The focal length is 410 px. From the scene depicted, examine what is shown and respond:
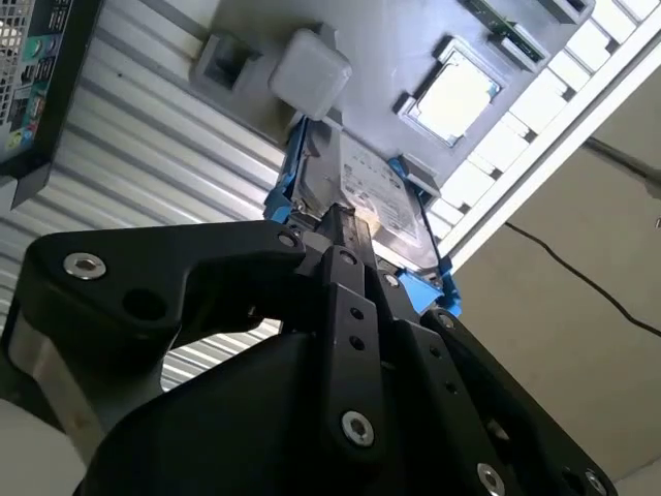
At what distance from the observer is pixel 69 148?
34.1cm

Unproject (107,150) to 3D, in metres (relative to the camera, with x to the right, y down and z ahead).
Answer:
(-0.186, -0.080, 0.341)

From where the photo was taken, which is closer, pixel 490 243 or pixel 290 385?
pixel 290 385

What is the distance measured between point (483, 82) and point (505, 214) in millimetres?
127

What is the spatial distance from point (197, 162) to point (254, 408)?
311 mm

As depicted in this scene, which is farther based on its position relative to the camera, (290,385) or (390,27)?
(390,27)

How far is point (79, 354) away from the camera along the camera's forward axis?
0.224 feet

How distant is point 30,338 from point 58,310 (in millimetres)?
11

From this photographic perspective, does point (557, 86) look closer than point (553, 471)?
No

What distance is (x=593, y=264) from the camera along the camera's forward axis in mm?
1381

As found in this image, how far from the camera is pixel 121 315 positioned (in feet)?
0.218

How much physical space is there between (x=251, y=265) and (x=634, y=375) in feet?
7.050

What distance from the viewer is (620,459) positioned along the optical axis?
2.089m

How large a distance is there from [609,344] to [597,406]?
1.374 feet

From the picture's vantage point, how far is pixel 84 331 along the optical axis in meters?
0.066

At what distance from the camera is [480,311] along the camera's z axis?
1.492 metres

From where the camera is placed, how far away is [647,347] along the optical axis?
161.2 centimetres

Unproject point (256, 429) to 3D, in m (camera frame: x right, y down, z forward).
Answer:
(-0.012, 0.030, 0.066)

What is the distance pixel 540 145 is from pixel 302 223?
251 mm

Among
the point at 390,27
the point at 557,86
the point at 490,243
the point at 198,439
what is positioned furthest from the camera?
the point at 490,243

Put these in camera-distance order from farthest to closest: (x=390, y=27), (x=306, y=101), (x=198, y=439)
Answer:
(x=390, y=27) → (x=306, y=101) → (x=198, y=439)

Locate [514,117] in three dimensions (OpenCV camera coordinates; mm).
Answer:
(148, -102, 323)

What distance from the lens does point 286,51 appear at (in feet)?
0.667
